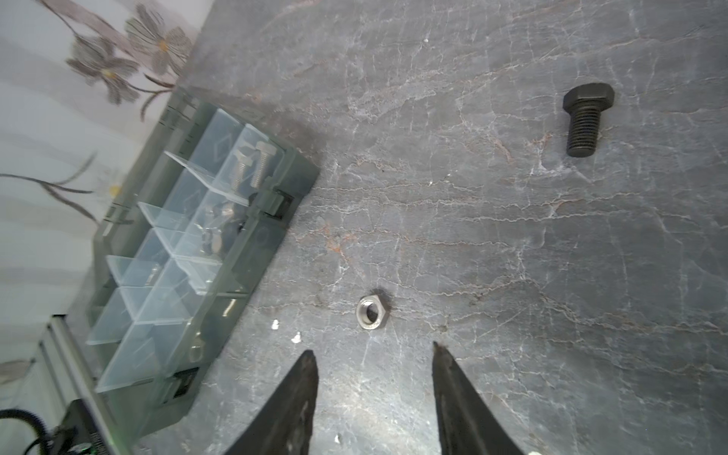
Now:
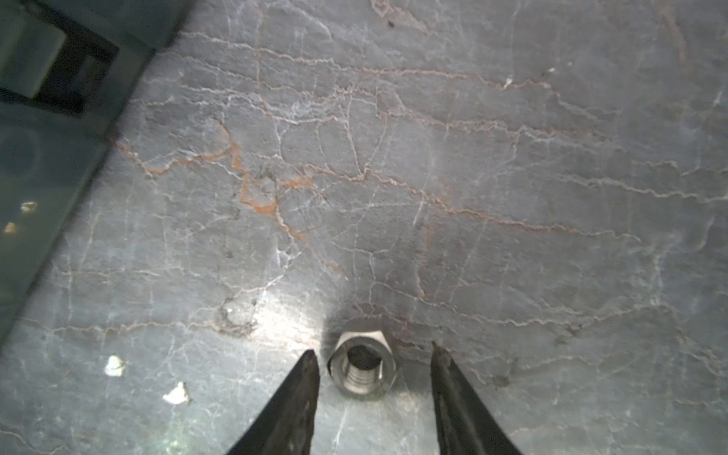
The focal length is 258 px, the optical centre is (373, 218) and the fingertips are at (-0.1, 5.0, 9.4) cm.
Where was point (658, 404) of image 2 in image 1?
[539, 342]
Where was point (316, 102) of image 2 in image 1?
[356, 204]
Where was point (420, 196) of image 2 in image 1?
[397, 236]
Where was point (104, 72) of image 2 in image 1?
[289, 205]
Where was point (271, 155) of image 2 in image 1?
[339, 227]
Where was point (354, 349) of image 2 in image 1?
[370, 311]
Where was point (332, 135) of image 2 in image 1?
[361, 216]
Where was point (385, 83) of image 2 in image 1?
[381, 192]
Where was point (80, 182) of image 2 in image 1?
[276, 245]
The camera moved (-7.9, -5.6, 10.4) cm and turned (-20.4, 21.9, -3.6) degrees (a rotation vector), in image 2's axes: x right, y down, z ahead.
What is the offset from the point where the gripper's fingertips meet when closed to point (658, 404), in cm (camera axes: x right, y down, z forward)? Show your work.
Same point in image 1: (539, 342)
Lens distortion: small
Without the rotation = (539, 342) rotated by (20.4, -21.9, 3.6) degrees = (410, 237)
Disparity in x = 410 − 658 = -248 px
Pixels from centre = 410 − 373 = 37 px
Depth = (focal length × move right − pixels from centre × move ahead) ÷ disparity = (258 × (-7.9) − 37 × 10.4) ÷ (-248) = (-2038.2 − 384.8) ÷ (-248) = -2423 ÷ (-248) = 9.8 cm
Right of the camera ≈ 10.8 cm
Down from the camera ≈ 6.7 cm
From the fingertips = (right, down, depth) − fingertips = (10.8, 6.7, 9.8) − (-0.1, 5.0, 9.4) = (10.9, 1.7, 0.4) cm
Between the fingers? no
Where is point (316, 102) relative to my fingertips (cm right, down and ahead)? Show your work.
Same point in image 1: (356, 204)
Lens distortion: small
Without the rotation = (356, 204) rotated by (20.4, -21.9, 3.6) degrees = (245, 92)
Disparity in x = 245 − 316 = -71 px
Pixels from centre = 245 − 373 = -128 px
Depth = (focal length × move right − pixels from centre × move ahead) ÷ disparity = (258 × (-7.9) − (-128) × 10.4) ÷ (-71) = (-2038.2 − (-1331.2)) ÷ (-71) = -707 ÷ (-71) = 10.0 cm
Right of the camera ≈ -2.2 cm
Down from the camera ≈ -4.2 cm
From the fingertips = (right, down, depth) − fingertips = (-2.2, -4.2, 10.0) − (-0.1, 5.0, 9.4) = (-2.1, -9.2, 0.6) cm
Between the fingers? no
